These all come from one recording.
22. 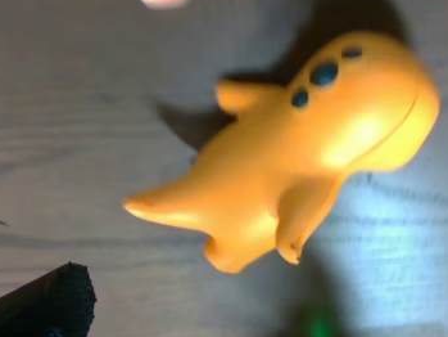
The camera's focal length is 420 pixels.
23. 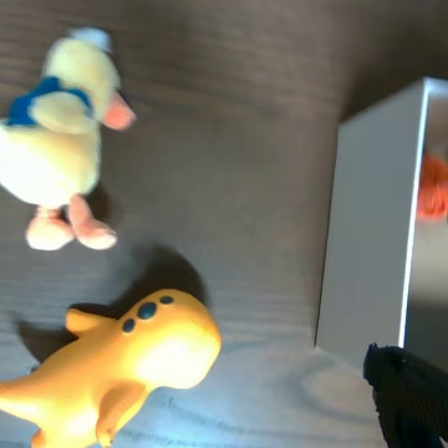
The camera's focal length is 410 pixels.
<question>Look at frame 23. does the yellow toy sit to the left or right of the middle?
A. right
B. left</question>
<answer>B.</answer>
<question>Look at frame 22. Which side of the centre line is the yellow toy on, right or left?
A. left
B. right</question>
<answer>B.</answer>
